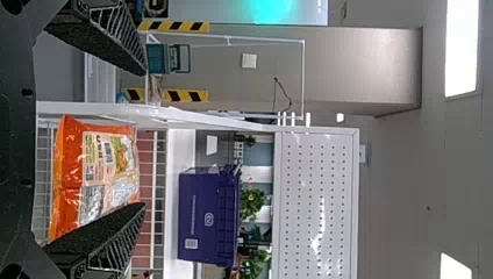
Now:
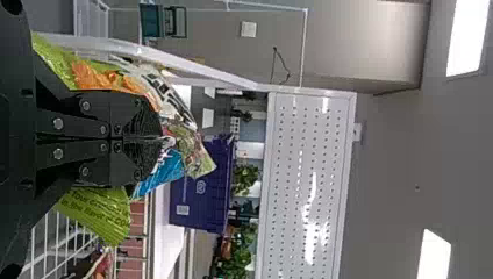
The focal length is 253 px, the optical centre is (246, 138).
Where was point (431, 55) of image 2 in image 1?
[428, 77]
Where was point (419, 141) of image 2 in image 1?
[425, 161]
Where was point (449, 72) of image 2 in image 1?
[447, 93]
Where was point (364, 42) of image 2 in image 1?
[361, 68]
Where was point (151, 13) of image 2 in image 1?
[156, 51]
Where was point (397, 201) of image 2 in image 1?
[409, 224]
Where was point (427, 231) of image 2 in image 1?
[444, 256]
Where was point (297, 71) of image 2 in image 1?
[298, 99]
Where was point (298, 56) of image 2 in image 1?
[298, 84]
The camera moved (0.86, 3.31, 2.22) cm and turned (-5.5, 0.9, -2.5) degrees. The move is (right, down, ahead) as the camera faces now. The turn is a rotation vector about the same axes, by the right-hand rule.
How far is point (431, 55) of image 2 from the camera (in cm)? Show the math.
Same point in image 1: (428, 77)
Lens distortion: small
Without the rotation = (428, 77) rotated by (5.5, -0.9, 2.5) degrees = (430, 60)
Disparity in y = 60 − 55 = 5 px, too small to triangulate
Estimated depth ≈ 209.4 cm
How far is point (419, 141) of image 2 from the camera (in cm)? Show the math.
Same point in image 1: (425, 161)
Lens distortion: small
Without the rotation = (425, 161) rotated by (5.5, -0.9, 2.5) degrees = (418, 144)
Disparity in y = 144 − 141 = 3 px, too small to triangulate
Estimated depth ≈ 217.3 cm
